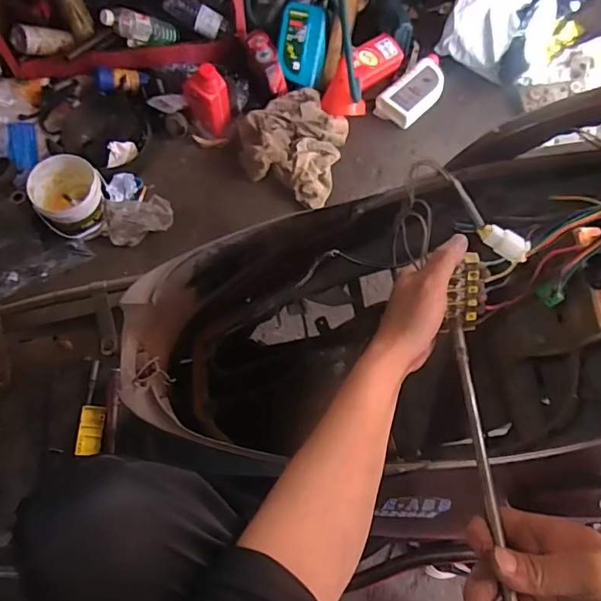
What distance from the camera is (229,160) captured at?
138.4cm

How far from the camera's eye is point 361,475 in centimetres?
36.9

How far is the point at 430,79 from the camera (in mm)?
1458

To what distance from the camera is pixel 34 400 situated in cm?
78.8

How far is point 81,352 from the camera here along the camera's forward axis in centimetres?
80.5

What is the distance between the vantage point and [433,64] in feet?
4.811

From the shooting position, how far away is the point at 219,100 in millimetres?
1283

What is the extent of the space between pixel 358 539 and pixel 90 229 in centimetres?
110.1

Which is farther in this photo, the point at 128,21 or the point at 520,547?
the point at 128,21

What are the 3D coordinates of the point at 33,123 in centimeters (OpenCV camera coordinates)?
(-71.7, -46.3, 133.5)

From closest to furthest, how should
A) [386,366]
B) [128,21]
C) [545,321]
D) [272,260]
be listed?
[386,366]
[545,321]
[272,260]
[128,21]

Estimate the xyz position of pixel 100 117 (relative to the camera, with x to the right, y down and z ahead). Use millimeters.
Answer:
(-547, -486, 1361)

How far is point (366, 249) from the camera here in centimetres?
68.6

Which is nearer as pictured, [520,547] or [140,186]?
[520,547]

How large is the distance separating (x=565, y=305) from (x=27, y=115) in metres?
1.386

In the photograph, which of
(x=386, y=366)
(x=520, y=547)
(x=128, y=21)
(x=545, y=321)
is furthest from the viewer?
(x=128, y=21)

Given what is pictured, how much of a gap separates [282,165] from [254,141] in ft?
0.306

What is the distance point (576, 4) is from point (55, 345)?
175.9 centimetres

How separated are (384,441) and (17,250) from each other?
1.193m

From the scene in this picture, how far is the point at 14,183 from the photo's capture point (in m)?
1.231

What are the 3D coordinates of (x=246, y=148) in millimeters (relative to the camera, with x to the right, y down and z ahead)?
(-148, -391, 1334)

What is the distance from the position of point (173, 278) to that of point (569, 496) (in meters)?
0.434

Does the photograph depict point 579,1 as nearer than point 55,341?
No
